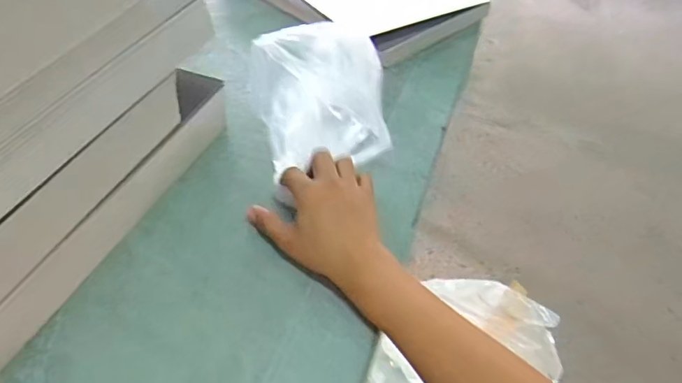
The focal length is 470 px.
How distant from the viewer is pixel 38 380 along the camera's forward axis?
1.066 feet

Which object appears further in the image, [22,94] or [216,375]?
[216,375]

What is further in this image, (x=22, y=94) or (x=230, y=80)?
(x=230, y=80)

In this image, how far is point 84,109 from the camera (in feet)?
1.05

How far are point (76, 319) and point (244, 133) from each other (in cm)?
25.3

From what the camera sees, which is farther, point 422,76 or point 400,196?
point 422,76

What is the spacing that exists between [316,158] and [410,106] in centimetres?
21.1

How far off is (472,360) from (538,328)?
1.744ft

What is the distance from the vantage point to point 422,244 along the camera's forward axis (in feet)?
5.03

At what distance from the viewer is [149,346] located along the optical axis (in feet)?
1.15

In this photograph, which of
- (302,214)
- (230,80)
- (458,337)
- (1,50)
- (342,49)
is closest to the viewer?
(1,50)

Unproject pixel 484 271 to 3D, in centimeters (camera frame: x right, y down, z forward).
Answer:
(44.5, 24.8, 146.9)

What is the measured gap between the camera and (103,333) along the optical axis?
13.99 inches

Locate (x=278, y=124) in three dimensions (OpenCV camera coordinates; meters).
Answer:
(-0.064, -0.069, 0.487)

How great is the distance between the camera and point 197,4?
0.41m

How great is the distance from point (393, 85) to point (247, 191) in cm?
26.7

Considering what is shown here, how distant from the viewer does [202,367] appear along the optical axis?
34.0 centimetres

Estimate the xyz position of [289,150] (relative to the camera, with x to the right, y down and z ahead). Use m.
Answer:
(-0.052, -0.042, 0.484)

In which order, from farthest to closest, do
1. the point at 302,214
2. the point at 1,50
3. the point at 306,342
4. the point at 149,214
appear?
the point at 149,214 > the point at 302,214 > the point at 306,342 > the point at 1,50

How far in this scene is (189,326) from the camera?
36.3 cm

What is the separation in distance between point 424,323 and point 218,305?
0.16m

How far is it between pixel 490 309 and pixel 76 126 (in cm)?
72.4

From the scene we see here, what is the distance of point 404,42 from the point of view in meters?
0.68
